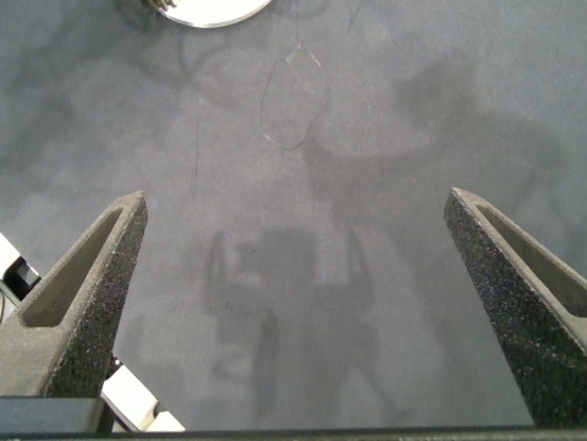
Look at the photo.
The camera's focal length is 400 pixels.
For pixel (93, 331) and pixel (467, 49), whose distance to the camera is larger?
Pixel (467, 49)
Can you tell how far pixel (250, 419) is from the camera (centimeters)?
Roughly 30.6 cm
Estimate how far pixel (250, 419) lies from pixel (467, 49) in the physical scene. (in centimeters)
Roughly 32.9 cm
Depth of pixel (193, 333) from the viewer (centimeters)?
Roughly 30.8 cm
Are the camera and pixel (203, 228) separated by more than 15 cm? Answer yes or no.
Yes
